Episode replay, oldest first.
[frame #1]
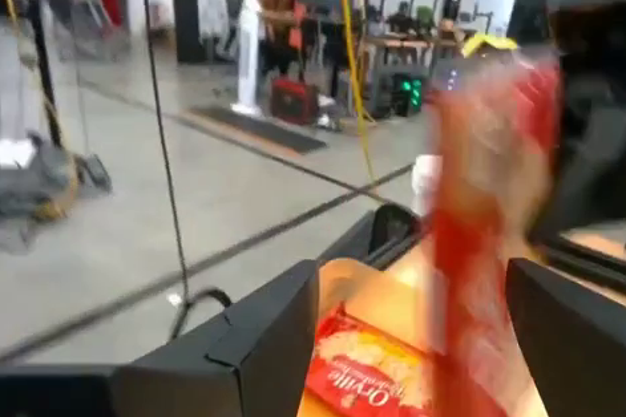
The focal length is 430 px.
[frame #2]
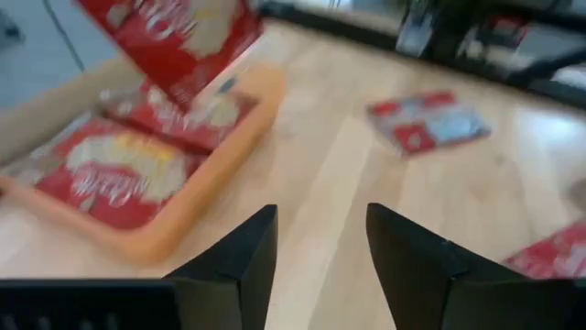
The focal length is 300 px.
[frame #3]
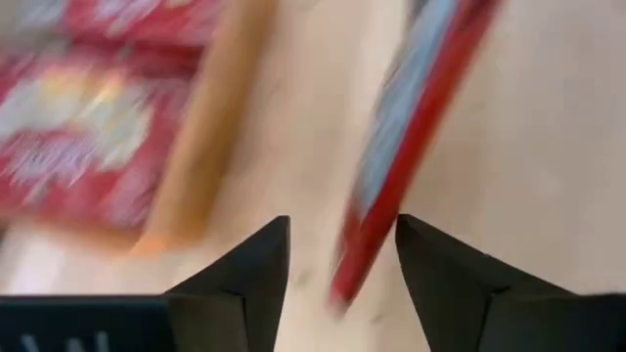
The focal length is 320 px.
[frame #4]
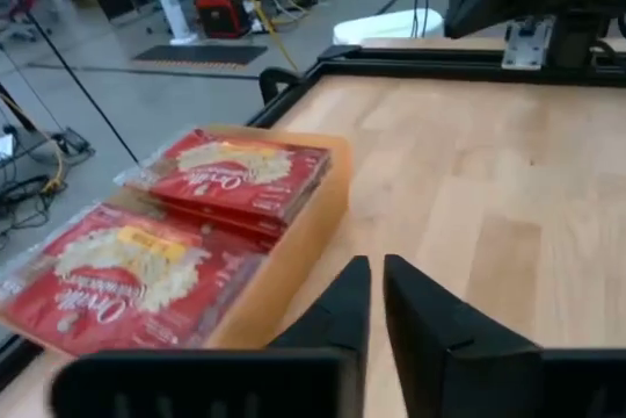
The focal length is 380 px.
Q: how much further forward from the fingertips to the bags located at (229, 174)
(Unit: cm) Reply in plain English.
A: 22.3 cm ahead.
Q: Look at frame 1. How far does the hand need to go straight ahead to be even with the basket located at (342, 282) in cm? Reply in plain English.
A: That'd be 28.8 cm.
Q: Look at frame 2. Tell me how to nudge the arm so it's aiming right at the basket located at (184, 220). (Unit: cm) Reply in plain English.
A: Shift 10.7 cm to the left and 7.5 cm down.
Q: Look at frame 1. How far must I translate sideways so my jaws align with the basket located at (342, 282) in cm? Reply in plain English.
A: Just about 4.1 cm to the left.
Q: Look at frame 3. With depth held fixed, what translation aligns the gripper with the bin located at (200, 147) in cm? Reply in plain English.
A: Jog 8.1 cm to the left and 0.7 cm up.
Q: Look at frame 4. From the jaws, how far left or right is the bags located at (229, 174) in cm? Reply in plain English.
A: Something like 10.9 cm to the left.
